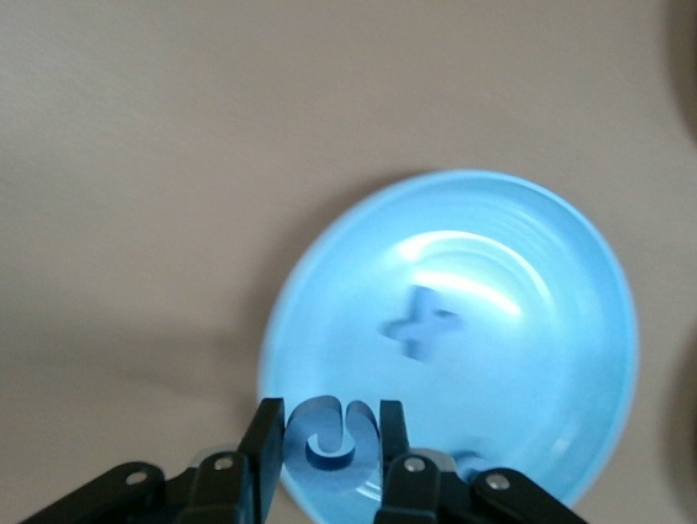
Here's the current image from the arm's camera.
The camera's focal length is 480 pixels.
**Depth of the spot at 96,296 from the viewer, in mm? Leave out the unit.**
214

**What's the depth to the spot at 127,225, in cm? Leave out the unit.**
21

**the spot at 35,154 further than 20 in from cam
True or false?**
False

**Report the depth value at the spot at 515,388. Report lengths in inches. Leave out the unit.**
10

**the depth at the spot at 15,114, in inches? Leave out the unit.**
8

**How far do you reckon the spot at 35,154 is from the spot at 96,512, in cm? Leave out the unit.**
16

